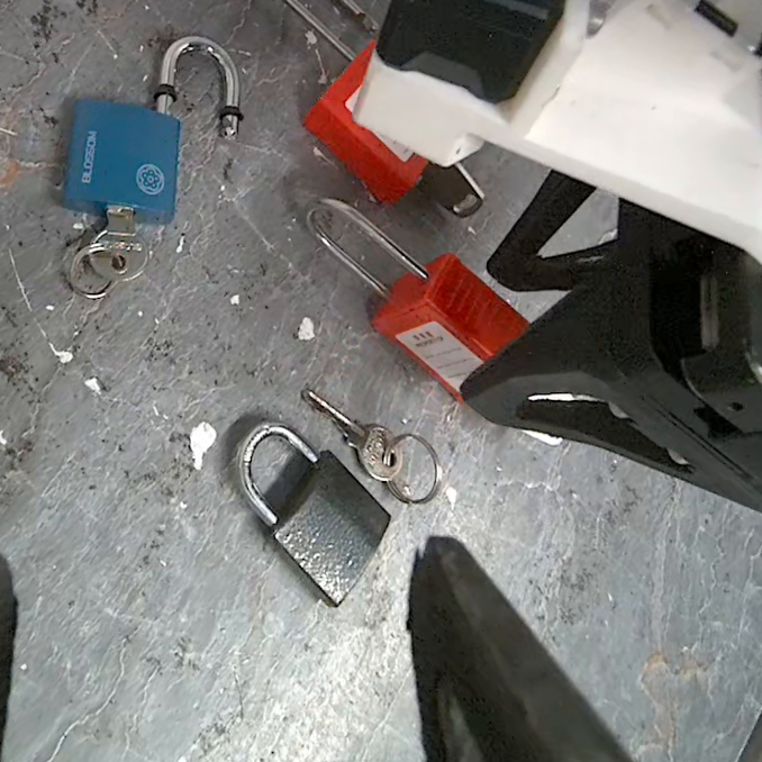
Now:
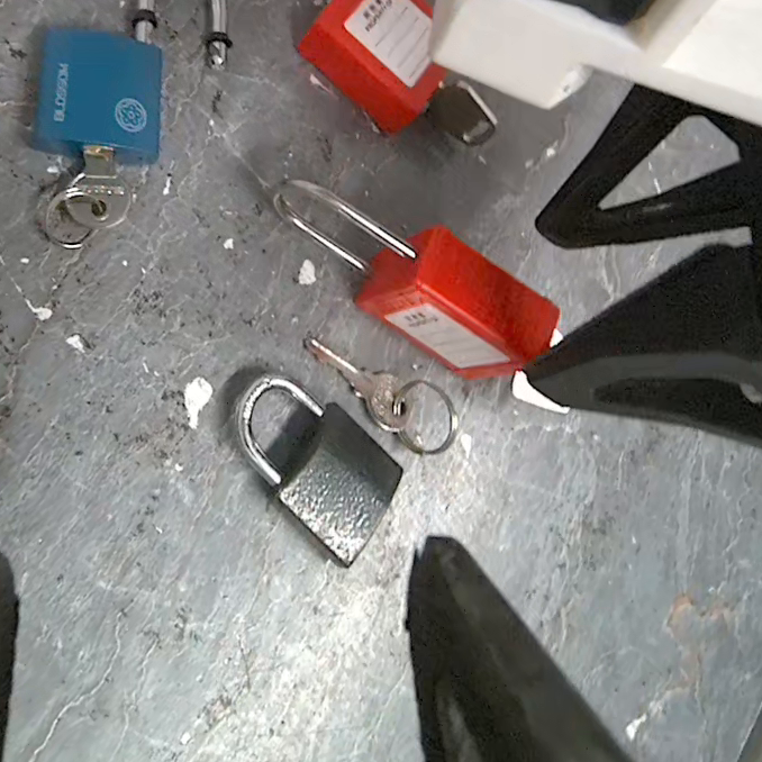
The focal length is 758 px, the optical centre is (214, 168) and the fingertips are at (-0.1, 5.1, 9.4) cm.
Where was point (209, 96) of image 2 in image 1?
[221, 163]
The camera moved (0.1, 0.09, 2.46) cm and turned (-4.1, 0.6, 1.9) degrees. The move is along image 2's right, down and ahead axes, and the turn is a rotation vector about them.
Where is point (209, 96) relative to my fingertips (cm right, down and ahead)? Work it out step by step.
Same point in image 1: (221, 163)
Lens distortion: small, but non-square pixels can throw off triangulation
Estimated depth ≈ 25.2 cm
Right of the camera ≈ -0.2 cm
Down from the camera ≈ -2.2 cm
From the fingertips = (right, down, depth) - fingertips = (-0.2, -2.2, 25.2) - (-0.1, 5.1, 9.4) = (-0.1, -7.3, 15.8) cm
Between the fingers? no
